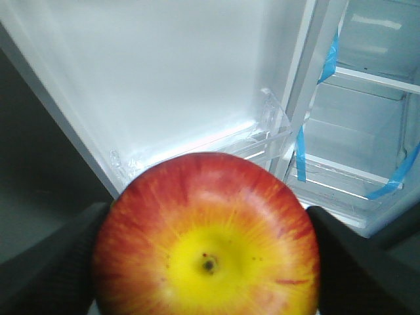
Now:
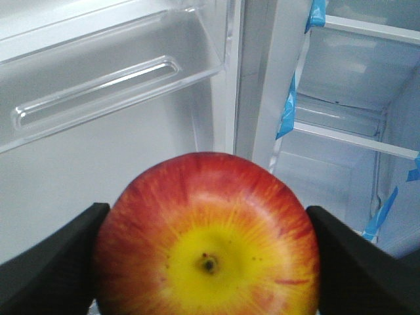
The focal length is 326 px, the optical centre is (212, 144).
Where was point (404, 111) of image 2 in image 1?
out of view
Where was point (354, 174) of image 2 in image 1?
[378, 139]
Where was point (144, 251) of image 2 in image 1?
on the gripper
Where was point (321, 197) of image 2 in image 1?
[347, 159]
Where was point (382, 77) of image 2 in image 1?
[411, 41]
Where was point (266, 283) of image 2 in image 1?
on the gripper
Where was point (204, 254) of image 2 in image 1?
moved
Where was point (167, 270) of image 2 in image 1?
moved
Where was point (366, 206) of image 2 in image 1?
[392, 162]
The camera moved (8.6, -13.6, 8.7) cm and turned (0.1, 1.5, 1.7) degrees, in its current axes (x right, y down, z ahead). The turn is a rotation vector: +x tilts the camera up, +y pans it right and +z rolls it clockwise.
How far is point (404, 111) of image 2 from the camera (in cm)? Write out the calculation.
Match in image 1: out of view, so can't triangulate
Estimated depth ≈ 87.3 cm
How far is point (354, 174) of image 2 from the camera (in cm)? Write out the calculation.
Match in image 1: (378, 139)
Lens distortion: small
Without the rotation = (378, 139) rotated by (-0.1, -1.5, -1.7) degrees = (367, 135)
Disparity in y = 135 − 174 = -39 px
Pixels from centre = 135 − 144 = -9 px
Depth = (focal length × move down − pixels from centre × move ahead) ÷ disparity = (326 × (-13.6) − (-9) × 8.7) ÷ (-39) = (-4433.6 − (-78.3)) ÷ (-39) = -4355.3 ÷ (-39) = 111.7 cm
